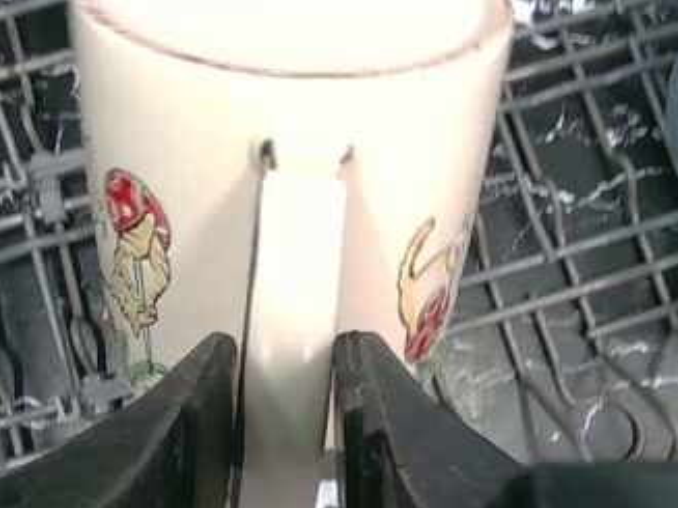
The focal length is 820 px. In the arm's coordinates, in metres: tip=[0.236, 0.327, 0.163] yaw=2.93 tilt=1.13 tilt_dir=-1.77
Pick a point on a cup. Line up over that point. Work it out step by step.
Cup: pixel (276, 168)
Where the gripper would land: (287, 346)
Gap right in the image ~ -0.002 m
Gap up in the image ~ 0.031 m
Image right, in the arm's axes = (cos(yaw), sin(yaw)) = (cos(2.93), sin(2.93)) = (-0.978, 0.210)
Image up, in the arm's axes = (-sin(yaw), cos(yaw)) = (-0.210, -0.978)
Move = gap right * image right + gap up * image up = -0.002 * (-0.978, 0.210) + 0.031 * (-0.210, -0.978) = (-0.005, -0.031) m
Goal = tip + move = (0.236, 0.327) + (-0.005, -0.031) = (0.231, 0.296) m
Distance to move = sqrt((-0.005)**2 + (-0.031)**2) = 0.031 m
Lined up before the move (within 0.02 m)? 0.031 >= 0.02, so no
